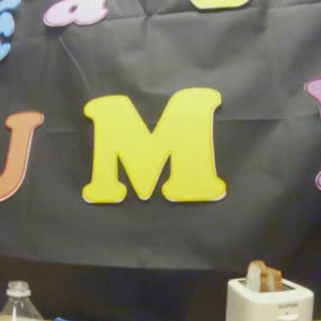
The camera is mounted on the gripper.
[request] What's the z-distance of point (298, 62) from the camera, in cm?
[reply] Along the camera's viewing axis, point (298, 62) is 79.8 cm out.
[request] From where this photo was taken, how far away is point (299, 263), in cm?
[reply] The camera is separated from point (299, 263) by 69.5 cm.
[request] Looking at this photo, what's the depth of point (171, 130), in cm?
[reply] The depth of point (171, 130) is 83.5 cm.
